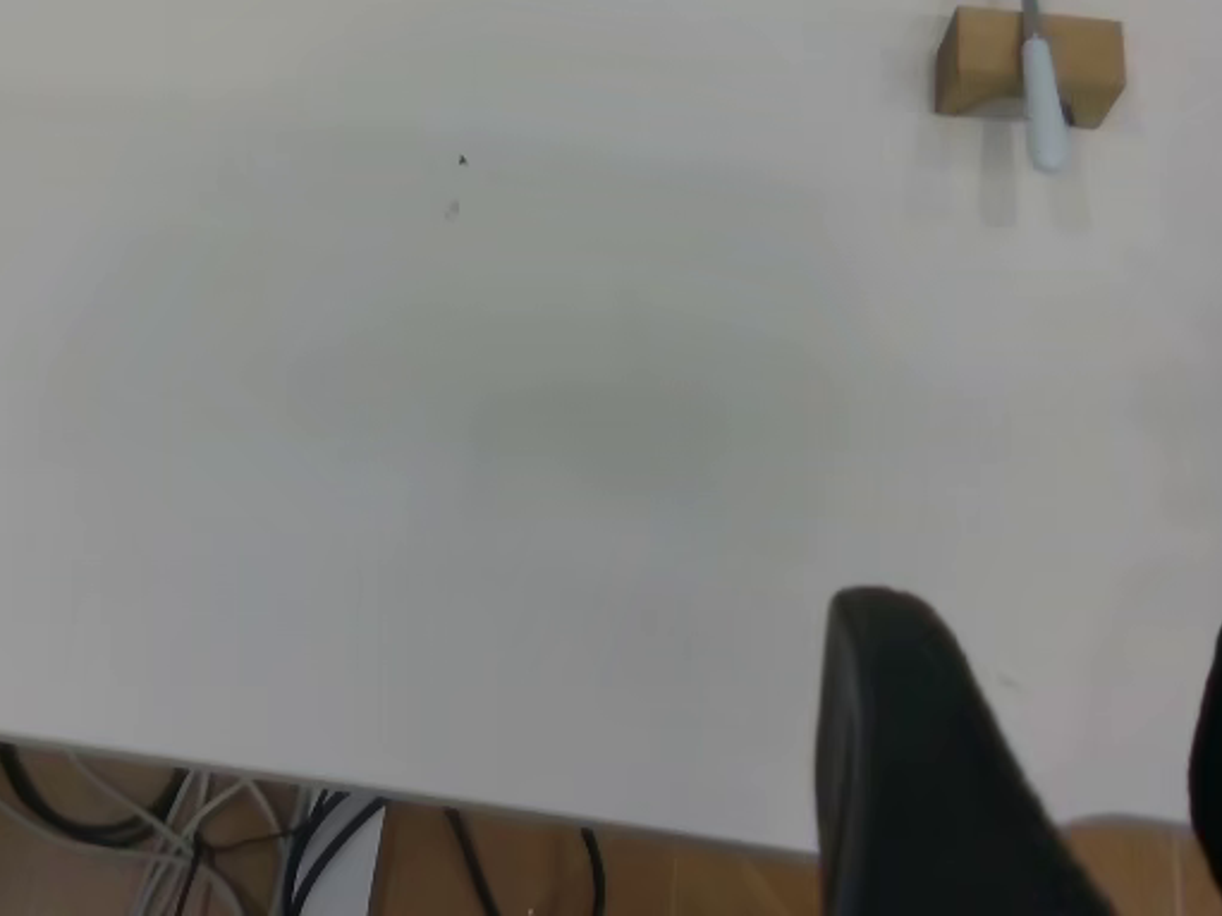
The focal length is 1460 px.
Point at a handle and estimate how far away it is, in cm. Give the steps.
Position in the image: (1041, 96)
Edge pixels: (1040, 38), (1050, 170)
Apparent size = sqrt((1050 - 1040)**2 + (170 - 38)**2) = 132 px
True size ~ 5.0 cm
Distance = focal length * true size / apparent size = 1460 * 5.0 / 132 = 55.3 cm
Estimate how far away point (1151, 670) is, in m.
0.467
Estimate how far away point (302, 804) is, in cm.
131.2
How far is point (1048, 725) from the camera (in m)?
0.460
